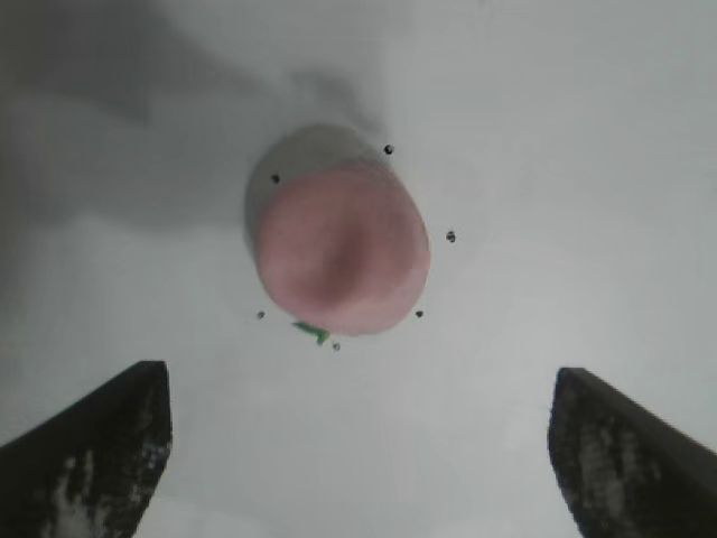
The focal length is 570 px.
In camera coordinates, the point at (454, 467) has a depth of 267 mm.
Between the peach at (341, 251) and the point at (685, 279), the distance is 157 mm.
Relative to the camera, the point at (287, 367) sits at a depth of 260 mm.
The nearer to the camera, of the peach at (341, 251) and the point at (82, 193), is the peach at (341, 251).
Looking through the camera, the point at (685, 279) is about 256 mm away.
The point at (441, 218) sits 252 mm from the camera.
Along the camera's viewing axis, the point at (63, 73) is 245 mm out.
